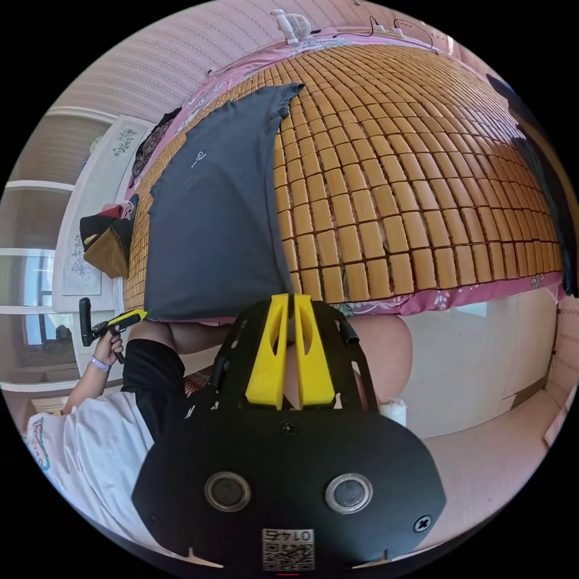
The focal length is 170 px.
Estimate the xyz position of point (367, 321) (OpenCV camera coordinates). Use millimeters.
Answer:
(82, 27, 167)

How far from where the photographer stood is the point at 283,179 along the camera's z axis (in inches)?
7.10

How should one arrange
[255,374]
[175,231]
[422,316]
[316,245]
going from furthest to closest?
1. [422,316]
2. [175,231]
3. [316,245]
4. [255,374]

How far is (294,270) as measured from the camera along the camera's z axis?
0.572ft

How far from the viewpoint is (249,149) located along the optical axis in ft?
0.670

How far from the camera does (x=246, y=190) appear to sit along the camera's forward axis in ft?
0.666

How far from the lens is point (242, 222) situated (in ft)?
0.676

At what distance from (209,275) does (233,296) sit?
5.9cm

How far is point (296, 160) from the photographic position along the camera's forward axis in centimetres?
17.2

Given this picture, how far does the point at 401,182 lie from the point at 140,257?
665 mm

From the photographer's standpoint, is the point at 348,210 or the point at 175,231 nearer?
the point at 348,210

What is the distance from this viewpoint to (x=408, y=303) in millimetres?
148

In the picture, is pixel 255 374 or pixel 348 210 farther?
pixel 348 210

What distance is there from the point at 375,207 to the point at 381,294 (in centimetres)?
8.5

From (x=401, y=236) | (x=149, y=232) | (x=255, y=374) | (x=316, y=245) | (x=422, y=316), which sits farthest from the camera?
(x=422, y=316)

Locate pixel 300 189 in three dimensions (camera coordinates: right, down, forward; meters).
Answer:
(0.012, -0.121, 0.170)

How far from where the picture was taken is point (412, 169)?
0.379ft

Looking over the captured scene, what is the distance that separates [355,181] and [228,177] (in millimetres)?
199

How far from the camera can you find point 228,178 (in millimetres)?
222

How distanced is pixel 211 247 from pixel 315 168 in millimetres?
181

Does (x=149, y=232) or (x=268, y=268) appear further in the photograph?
(x=149, y=232)

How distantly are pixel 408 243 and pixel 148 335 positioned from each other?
2.024 feet

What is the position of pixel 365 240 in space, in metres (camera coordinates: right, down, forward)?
(0.070, -0.051, 0.142)
